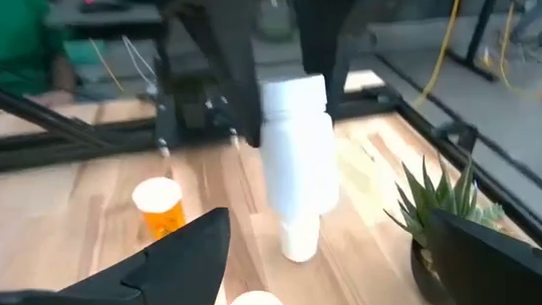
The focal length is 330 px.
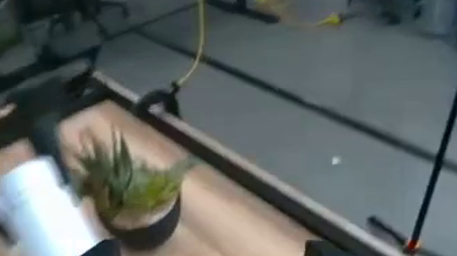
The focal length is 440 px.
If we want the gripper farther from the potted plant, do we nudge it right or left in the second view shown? right
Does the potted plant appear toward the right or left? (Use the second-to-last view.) right
